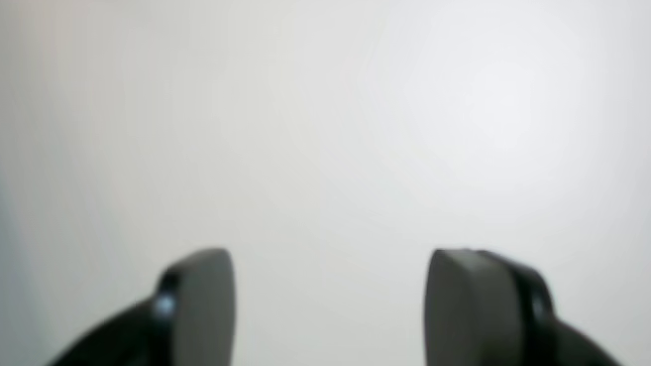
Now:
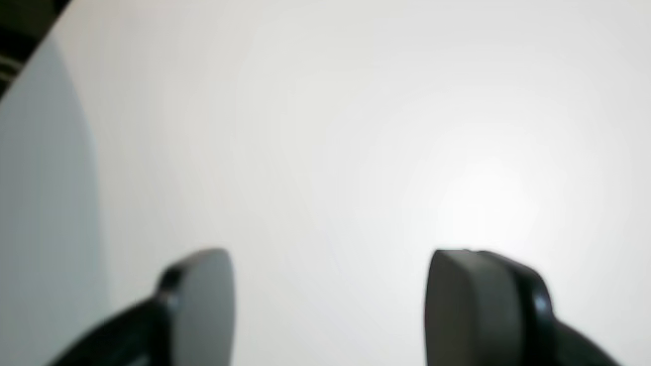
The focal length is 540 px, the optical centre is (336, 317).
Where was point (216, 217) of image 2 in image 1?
[91, 86]
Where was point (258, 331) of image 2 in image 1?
[154, 193]
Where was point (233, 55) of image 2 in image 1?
out of view
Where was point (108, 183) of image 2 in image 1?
out of view
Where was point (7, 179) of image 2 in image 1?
out of view
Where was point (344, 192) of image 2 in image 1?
[216, 5]
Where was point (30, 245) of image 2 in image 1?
out of view
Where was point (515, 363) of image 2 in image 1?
on the gripper
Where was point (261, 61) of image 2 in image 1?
out of view
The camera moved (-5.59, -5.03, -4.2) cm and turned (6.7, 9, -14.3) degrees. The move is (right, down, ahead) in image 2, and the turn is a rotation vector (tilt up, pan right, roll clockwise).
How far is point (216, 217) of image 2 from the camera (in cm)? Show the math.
In image 1: (91, 86)
Lens distortion: small
With the camera's turn undone = (91, 86) rotated by (-6.7, -9, 14.3) degrees = (58, 78)
Parallax in x = 58 - 216 = -158 px
Pixels from centre = 58 - 336 = -278 px
Depth = (focal length · move right - pixels from centre · move ahead) / parallax = (540 · (-5.59) - (-278) · (-4.2)) / (-158) = (-3018.6 - 1167.6) / (-158) = -4186.2 / (-158) = 26.5 cm
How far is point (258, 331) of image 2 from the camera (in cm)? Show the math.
In image 1: (154, 193)
Lens distortion: small
With the camera's turn undone = (154, 193) rotated by (-6.7, -9, 14.3) degrees = (91, 199)
Parallax in x = 91 - 258 = -167 px
Pixels from centre = 91 - 336 = -245 px
Depth = (focal length · move right - pixels from centre · move ahead) / parallax = (540 · (-5.59) - (-245) · (-4.2)) / (-167) = (-3018.6 - 1029) / (-167) = -4047.6 / (-167) = 24.2 cm
